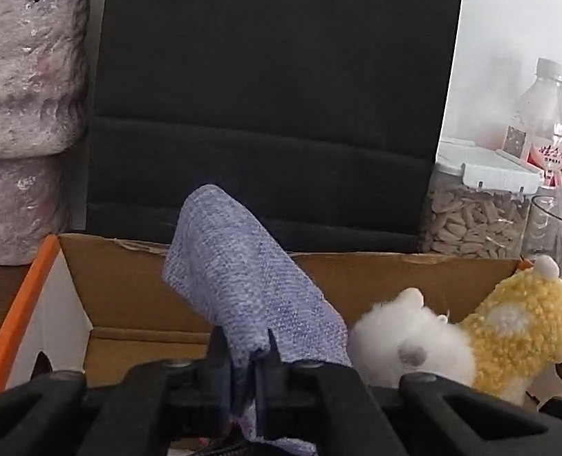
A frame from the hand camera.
[request] Depth of pixel (322, 105) from the viewer? Use meters.
[reply] 0.360
[request] I need to know if pixel (67, 304) is closer than 0.1 metres to the camera. Reply YES or NO.
[reply] NO
[request] pixel (393, 372) vs pixel (108, 28), which is further away
[reply] pixel (108, 28)
[request] Which one's further back, pixel (421, 176) or pixel (23, 14)?
[reply] pixel (421, 176)
